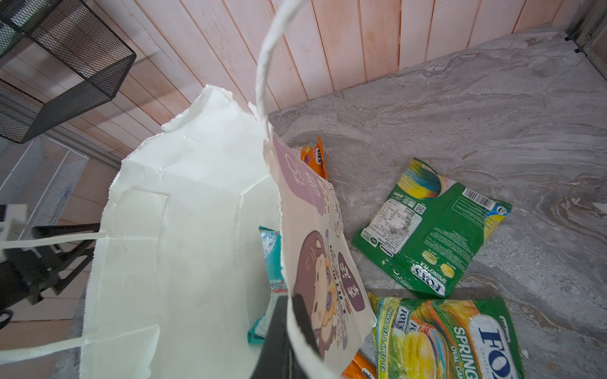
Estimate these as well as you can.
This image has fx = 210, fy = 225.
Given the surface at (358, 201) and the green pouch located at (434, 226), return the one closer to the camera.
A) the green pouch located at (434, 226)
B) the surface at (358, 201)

A)

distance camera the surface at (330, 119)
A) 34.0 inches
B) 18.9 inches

B)

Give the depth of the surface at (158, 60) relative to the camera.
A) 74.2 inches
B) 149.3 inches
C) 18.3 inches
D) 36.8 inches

C)

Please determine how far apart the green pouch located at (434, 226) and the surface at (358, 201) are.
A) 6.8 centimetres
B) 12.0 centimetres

B)

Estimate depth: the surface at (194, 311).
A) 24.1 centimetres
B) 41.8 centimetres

A)

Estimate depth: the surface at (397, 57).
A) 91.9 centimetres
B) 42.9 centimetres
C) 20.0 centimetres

B)

